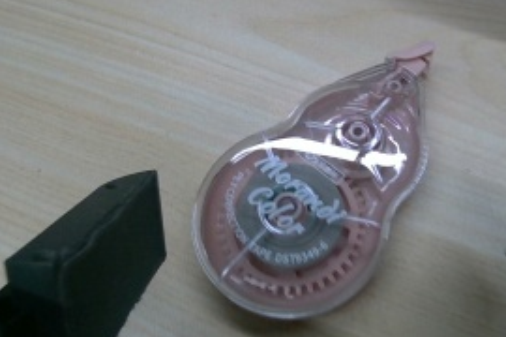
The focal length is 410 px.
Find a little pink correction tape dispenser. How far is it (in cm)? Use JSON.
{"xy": [308, 186], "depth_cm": 10.9}
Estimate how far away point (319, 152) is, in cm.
11.5
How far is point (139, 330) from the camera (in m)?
0.111
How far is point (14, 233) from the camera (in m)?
0.127
